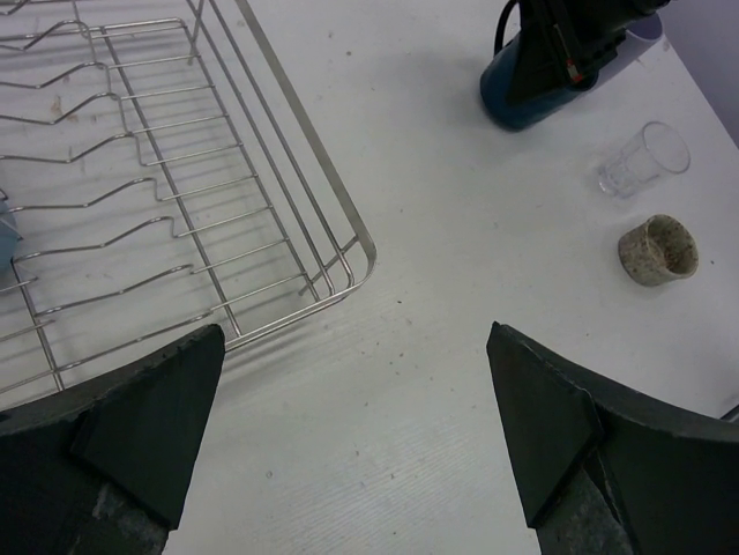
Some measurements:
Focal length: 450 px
1. Where along the depth axis is pixel <270, 483>, counting from the camera? Round it.
12 inches
2. How far into the scene is pixel <223, 257>, counting from the camera? Round it.
14 inches
3. Not the pixel distance, the real one: how far is pixel <270, 483> from pixel <214, 89>? Round it.
13 inches
4. Please identify which of pixel <305, 87> and pixel <23, 251> is nearest the camera.
pixel <23, 251>
5. Range to pixel <380, 420>? Round it.
14 inches
6. Is pixel <599, 220> nearer than 50 inches to the camera or not? Return a boolean.
true
7. If I'm looking through this camera, how far away is pixel <214, 89>? Round it.
16 inches
